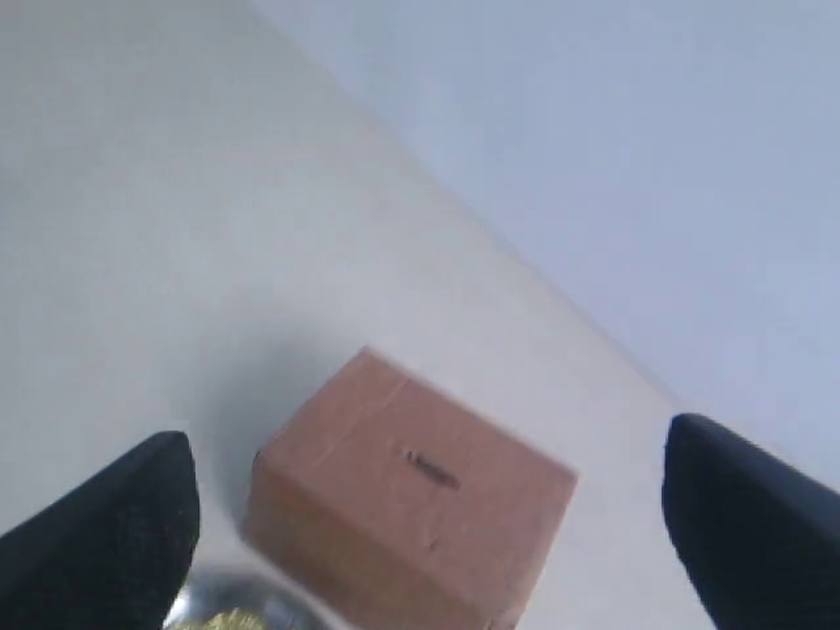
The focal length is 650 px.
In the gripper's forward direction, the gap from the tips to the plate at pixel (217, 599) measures 25.6cm.
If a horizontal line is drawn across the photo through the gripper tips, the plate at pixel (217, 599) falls below it.
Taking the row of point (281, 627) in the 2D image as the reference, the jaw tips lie above it.
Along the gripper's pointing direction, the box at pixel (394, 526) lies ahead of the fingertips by 23.9cm.
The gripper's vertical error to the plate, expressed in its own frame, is 29.1cm down.
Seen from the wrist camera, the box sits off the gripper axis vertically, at 21.6cm down.
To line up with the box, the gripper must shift left.
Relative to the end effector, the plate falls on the left.
